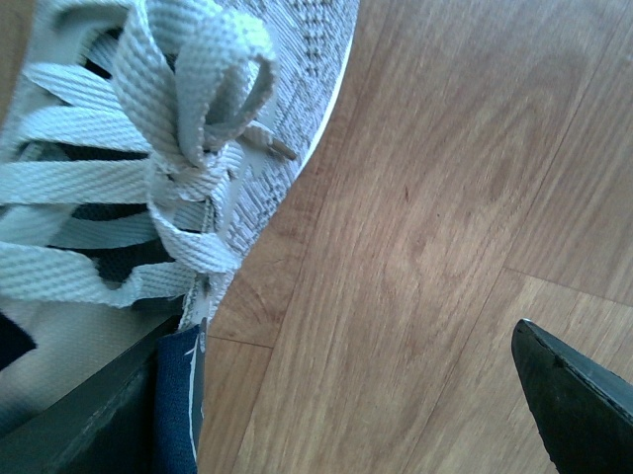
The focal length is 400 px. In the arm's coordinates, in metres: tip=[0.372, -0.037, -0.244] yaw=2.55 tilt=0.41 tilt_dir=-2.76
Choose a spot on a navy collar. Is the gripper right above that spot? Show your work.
Navy collar: pixel (179, 405)
Where the gripper would land: (286, 253)
Offset right in the picture ≈ -0.040 m
Offset up in the picture ≈ -0.005 m
Picture right, in the arm's axes = (cos(yaw), sin(yaw)) = (cos(2.55), sin(2.55)) = (-0.830, 0.558)
Picture up, in the arm's axes = (-sin(yaw), cos(yaw)) = (-0.558, -0.830)
Move = offset right × picture right + offset up × picture up = -0.040 × (-0.830, 0.558) + (-0.005) × (-0.558, -0.830) = (0.036, -0.018) m
Goal = tip + move = (0.372, -0.037) + (0.036, -0.018) = (0.408, -0.055) m
Length of the move = √(0.036² + (-0.018)²) = 0.040 m
Lined up (within 0.02 m)? 0.040 ≥ 0.02, so no
